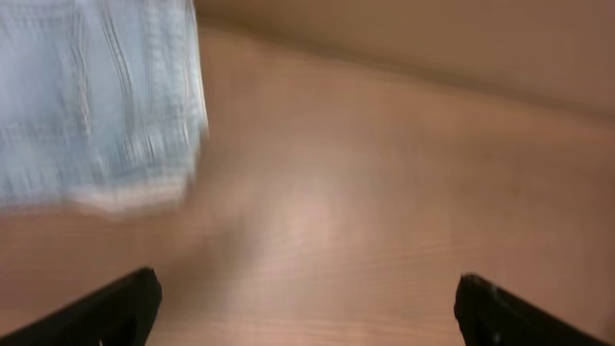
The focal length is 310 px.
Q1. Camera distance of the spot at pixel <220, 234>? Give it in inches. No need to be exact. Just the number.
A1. 15

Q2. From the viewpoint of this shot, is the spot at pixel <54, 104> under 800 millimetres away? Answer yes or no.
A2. yes

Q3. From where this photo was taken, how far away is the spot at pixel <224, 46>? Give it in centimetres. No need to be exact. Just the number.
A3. 44

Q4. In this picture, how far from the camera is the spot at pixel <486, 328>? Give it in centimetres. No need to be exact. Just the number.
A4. 8

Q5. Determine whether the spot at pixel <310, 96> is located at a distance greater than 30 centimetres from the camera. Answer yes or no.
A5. yes

